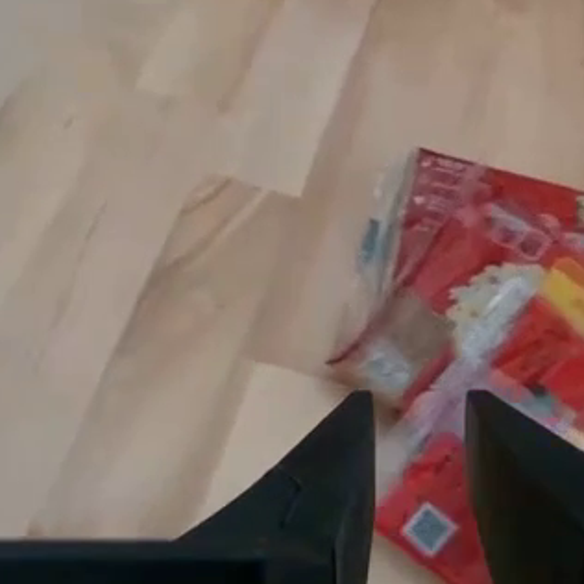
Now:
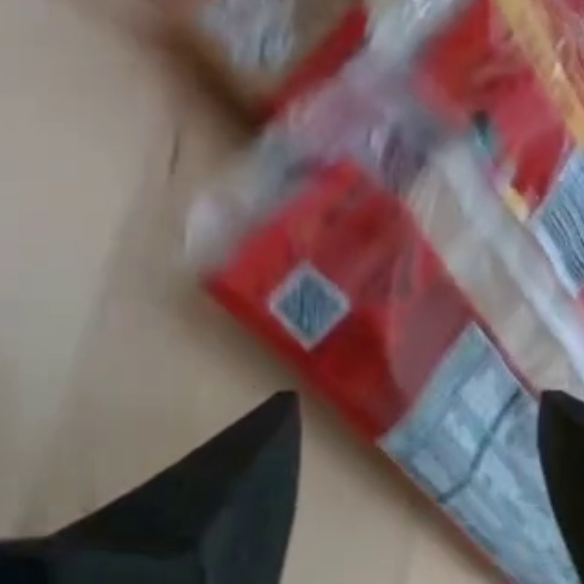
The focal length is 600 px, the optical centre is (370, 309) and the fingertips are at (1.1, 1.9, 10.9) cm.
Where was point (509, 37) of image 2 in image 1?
[560, 323]
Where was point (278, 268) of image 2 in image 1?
[410, 507]
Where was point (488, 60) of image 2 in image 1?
[542, 344]
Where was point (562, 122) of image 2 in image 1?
out of view
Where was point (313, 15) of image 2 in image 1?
[421, 352]
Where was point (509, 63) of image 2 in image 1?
[561, 341]
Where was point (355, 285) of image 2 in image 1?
[456, 512]
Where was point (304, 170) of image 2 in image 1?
[419, 446]
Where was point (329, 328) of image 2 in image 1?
[443, 541]
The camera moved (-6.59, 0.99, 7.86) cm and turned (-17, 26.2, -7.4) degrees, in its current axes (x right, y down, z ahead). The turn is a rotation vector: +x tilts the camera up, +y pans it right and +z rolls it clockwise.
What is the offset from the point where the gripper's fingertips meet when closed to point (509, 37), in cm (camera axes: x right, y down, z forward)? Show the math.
Match in image 1: (560, 323)
Lens distortion: small
With the camera's turn undone = (560, 323) rotated by (17, -26.2, 7.4) degrees = (288, 148)
Shift in x = 288 - 509 = -221 px
Pixels from centre = 288 - 370 = -82 px
Depth = (focal length · move right - pixels from centre · move ahead) / shift = (600 · (-6.59) - (-82) · 7.86) / (-221) = (-3954 - (-644.52)) / (-221) = -3309.48 / (-221) = 15.0 cm
Right of the camera = (x - centre x) · depth / focal length = (509 - 370) · 15.0 / 600 = 3.5 cm
Down from the camera = (y - centre y) · depth / focal length = (37 - 309) · 15.0 / 600 = -6.8 cm
Offset = (right, down, depth) - fingertips = (3.5, -6.8, 15.0) - (1.1, 1.9, 10.9) = (2.4, -8.7, 4.1) cm
Is that point where the fingertips would close? no
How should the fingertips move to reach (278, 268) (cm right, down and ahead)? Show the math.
Match in image 1: (410, 507)
Lens distortion: small
With the camera's turn undone = (410, 507) rotated by (17, -26.2, 7.4) degrees = (111, 313)
Shift in x = 111 - 278 = -167 px
Pixels from centre = 111 - 370 = -259 px
Depth = (focal length · move right - pixels from centre · move ahead) / shift = (600 · (-6.59) - (-259) · 7.86) / (-167) = (-3954 - (-2035.74)) / (-167) = -1918.26 / (-167) = 11.5 cm
Right of the camera = (x - centre x) · depth / focal length = (278 - 370) · 11.5 / 600 = -1.8 cm
Down from the camera = (y - centre y) · depth / focal length = (268 - 309) · 11.5 / 600 = -0.8 cm
Offset = (right, down, depth) - fingertips = (-1.8, -0.8, 11.5) - (1.1, 1.9, 10.9) = (-2.9, -2.7, 0.6) cm
Is that point where the fingertips would close? no
